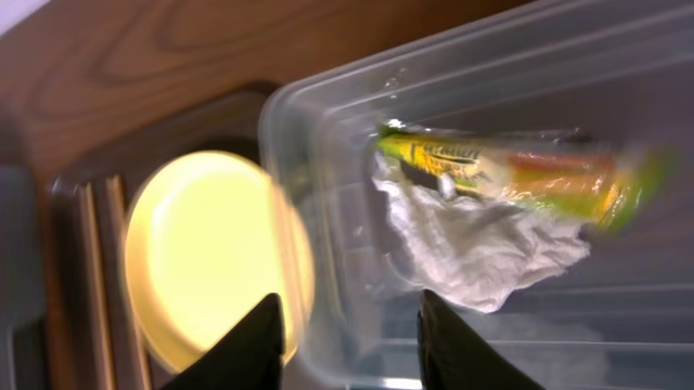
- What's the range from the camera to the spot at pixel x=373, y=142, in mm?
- 238 mm
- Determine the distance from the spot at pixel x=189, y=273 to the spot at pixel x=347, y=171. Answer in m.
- 0.171 m
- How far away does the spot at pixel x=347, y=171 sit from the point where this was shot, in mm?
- 247 mm
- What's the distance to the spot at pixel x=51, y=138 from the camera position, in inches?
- 15.1 in
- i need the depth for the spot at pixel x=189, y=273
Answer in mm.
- 305 mm
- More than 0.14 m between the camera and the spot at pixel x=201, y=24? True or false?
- true
